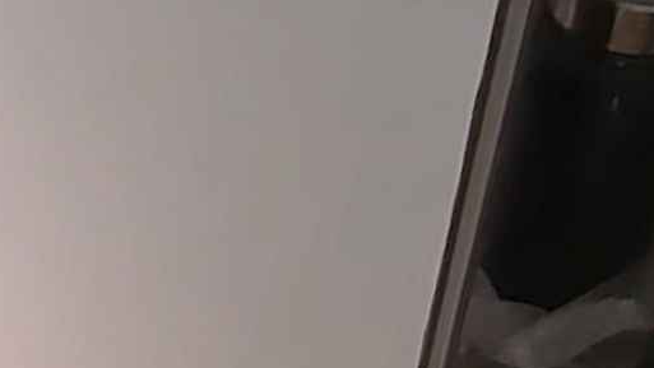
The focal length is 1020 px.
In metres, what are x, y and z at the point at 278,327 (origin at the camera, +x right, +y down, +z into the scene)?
(-0.022, 0.063, 0.454)

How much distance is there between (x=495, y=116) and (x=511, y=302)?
7.41 inches

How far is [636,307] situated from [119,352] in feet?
0.801

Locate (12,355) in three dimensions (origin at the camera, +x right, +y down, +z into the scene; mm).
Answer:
(-163, 89, 524)

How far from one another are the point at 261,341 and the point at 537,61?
0.580 ft

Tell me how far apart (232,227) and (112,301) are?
84 mm

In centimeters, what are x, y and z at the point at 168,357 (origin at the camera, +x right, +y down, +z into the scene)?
(-7.5, 8.2, 48.4)

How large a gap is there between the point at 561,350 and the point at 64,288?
24.2 cm

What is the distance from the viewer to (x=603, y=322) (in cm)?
49.5

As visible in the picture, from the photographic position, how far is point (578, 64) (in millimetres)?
465

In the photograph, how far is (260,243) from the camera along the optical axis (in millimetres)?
444

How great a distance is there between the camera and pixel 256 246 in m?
0.446

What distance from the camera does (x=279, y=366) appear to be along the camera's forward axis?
460 mm

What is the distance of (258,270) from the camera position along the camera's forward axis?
45.0 centimetres

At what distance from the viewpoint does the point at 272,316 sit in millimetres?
454

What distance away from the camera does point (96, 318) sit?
500 mm

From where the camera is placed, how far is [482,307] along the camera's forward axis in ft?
1.690
